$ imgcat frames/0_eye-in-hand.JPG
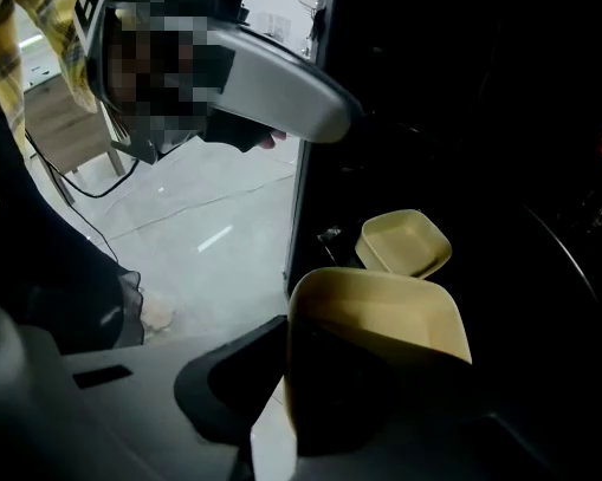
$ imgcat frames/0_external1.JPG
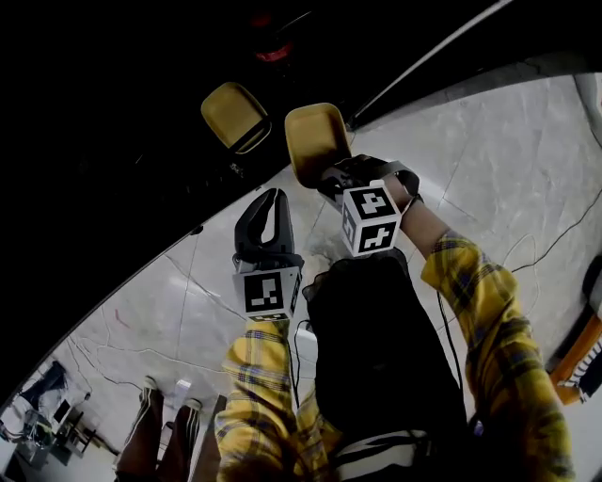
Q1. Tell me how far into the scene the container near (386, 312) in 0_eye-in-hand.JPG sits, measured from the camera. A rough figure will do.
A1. 149 mm

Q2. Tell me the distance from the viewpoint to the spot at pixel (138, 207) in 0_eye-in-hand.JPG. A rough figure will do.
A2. 564 mm

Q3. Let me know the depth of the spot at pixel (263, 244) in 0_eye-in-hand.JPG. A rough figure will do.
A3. 528 mm

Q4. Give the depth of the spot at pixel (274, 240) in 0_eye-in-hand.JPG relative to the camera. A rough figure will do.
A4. 538 mm

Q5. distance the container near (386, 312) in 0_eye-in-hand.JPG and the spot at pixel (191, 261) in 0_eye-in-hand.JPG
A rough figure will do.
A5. 506 mm

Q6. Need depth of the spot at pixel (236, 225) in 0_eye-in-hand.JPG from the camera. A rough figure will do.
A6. 560 mm

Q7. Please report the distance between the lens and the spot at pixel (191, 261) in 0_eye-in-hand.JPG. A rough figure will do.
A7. 465 mm

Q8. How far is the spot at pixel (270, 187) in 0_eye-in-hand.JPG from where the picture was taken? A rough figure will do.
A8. 694 mm

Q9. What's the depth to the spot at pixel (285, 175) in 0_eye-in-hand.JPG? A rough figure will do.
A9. 754 mm

